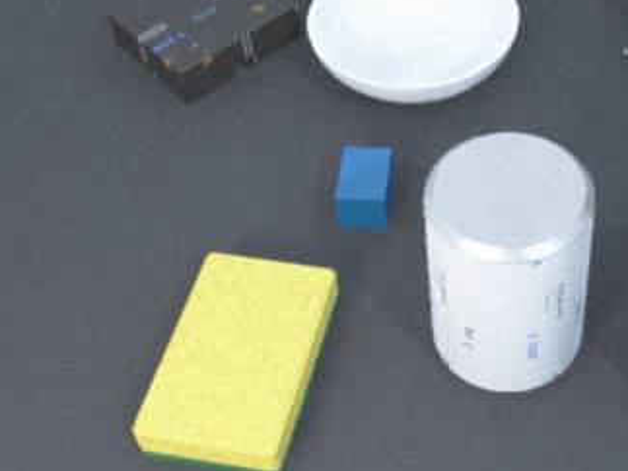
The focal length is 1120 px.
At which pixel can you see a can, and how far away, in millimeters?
(508, 259), 455 millimeters

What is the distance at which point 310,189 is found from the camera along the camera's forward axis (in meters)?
0.64

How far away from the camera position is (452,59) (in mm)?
683

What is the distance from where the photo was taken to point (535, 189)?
0.47 metres

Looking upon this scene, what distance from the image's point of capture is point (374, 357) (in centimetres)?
56.1

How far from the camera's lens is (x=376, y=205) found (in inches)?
23.48

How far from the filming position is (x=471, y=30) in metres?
0.69

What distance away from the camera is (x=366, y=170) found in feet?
1.99

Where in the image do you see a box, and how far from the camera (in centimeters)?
(207, 26), 69.2 centimeters
